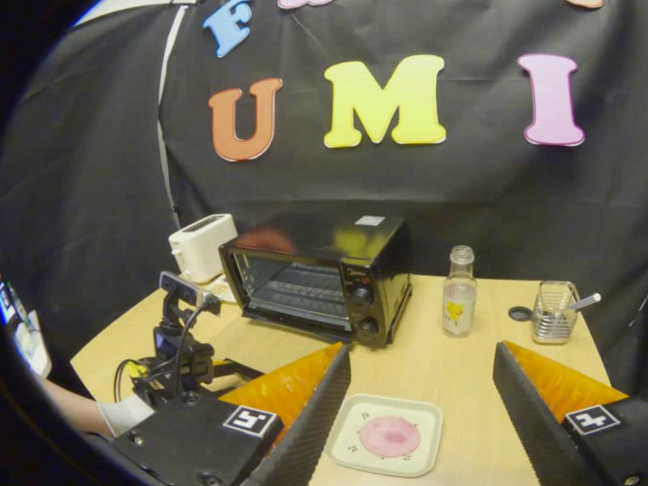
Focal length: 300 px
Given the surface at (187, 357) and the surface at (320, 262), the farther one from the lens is the surface at (320, 262).
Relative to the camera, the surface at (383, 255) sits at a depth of 44.8 cm.
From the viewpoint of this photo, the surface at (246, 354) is 50.4 cm away.
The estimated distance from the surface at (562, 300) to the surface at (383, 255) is 33.7 cm.
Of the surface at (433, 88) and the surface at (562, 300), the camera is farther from the surface at (433, 88).
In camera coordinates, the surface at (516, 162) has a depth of 58.0 cm.
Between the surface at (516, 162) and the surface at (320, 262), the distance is 56.0 cm.
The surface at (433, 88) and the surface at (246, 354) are 82.0 cm apart.
